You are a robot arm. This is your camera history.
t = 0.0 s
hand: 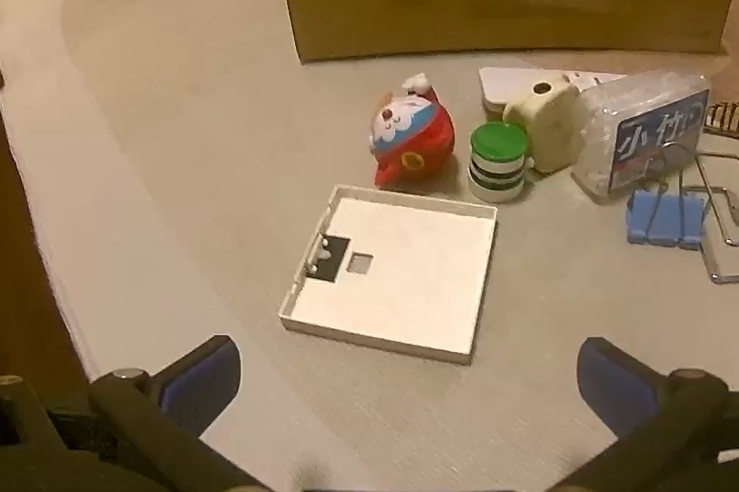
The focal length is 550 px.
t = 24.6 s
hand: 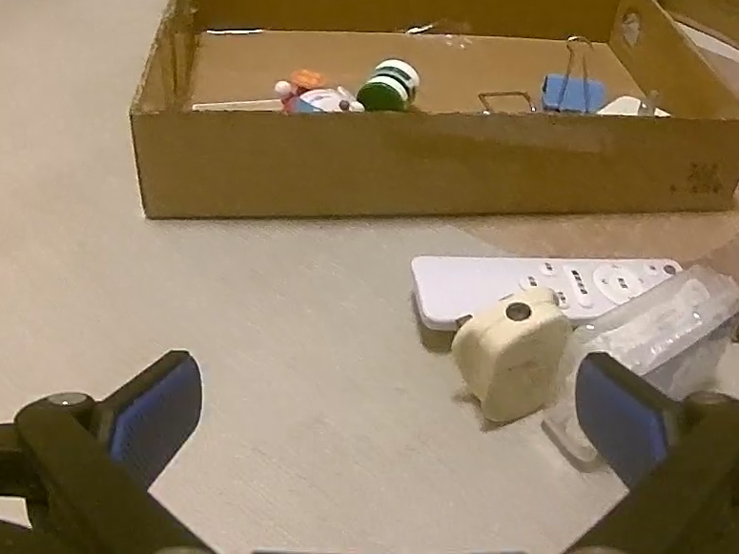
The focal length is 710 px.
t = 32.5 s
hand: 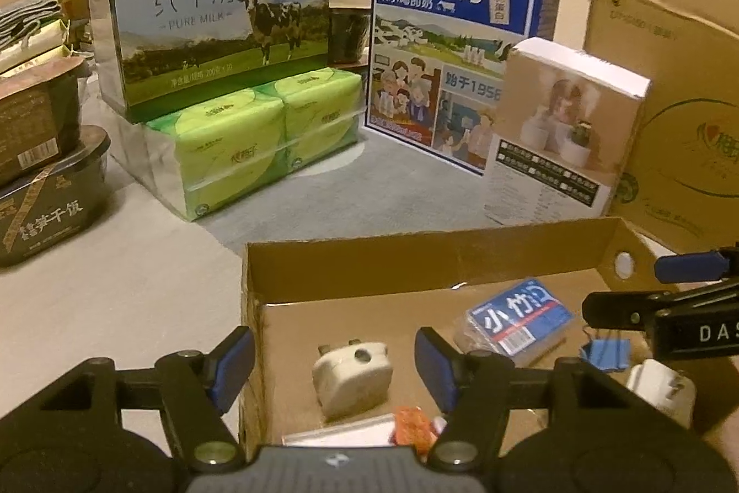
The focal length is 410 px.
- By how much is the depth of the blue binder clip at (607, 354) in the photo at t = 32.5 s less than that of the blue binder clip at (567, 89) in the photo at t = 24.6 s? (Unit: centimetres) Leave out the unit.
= 19.9
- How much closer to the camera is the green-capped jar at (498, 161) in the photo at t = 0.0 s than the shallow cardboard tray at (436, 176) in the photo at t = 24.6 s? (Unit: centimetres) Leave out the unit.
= 7.2
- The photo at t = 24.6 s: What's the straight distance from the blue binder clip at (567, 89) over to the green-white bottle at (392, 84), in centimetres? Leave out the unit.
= 12.2
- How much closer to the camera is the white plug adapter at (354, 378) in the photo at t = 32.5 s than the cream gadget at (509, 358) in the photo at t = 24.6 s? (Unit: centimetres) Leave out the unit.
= 3.8
